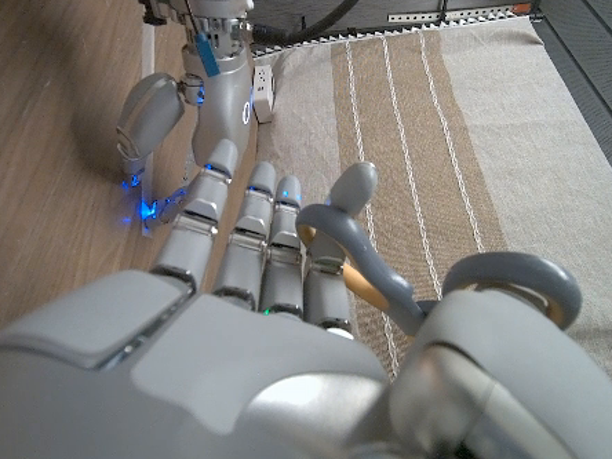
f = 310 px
> Depth check: which is nearer the camera, pixel 274,142 or pixel 427,280?
(A) pixel 274,142
(B) pixel 427,280
B
> How far away from the viewer does pixel 520,127 sit?
(A) 271 mm
(B) 440 mm
(C) 713 mm
C
> What distance is pixel 68,10 from the camera at?
(A) 288 mm
(B) 147 mm
A
> what is distance of pixel 76,42 to the camera
(A) 43 mm
(B) 293 mm
(C) 154 mm
(D) 81 mm
B
> Less than 100 mm between the lens and pixel 116,212?
(A) No
(B) Yes
A
> What depth does the camera see pixel 410,93 at?
(A) 1449 mm
(B) 819 mm
B
